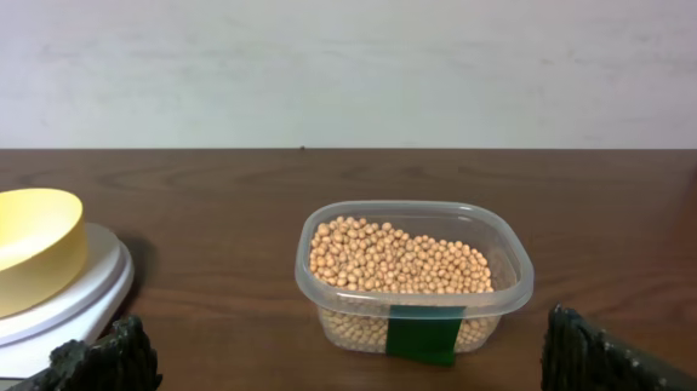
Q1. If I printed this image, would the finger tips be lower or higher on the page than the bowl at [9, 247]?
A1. Lower.

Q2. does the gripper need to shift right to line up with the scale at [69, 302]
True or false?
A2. False.

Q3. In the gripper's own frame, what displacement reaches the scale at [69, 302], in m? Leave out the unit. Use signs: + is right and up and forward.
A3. -0.198, -0.106, 0.161

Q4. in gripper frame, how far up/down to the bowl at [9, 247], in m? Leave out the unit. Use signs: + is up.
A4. -0.088

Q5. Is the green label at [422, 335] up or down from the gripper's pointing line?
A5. down

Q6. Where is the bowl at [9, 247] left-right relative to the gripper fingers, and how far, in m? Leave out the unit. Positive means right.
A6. -0.276

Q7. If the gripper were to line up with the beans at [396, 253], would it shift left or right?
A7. right

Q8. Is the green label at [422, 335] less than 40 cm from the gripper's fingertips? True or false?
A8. True.

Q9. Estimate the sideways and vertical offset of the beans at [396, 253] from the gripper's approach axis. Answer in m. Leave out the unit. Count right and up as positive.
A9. 0.045, -0.084

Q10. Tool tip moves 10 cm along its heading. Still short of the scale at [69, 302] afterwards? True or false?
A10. True.

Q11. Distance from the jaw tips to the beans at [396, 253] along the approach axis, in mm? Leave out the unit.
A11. 198

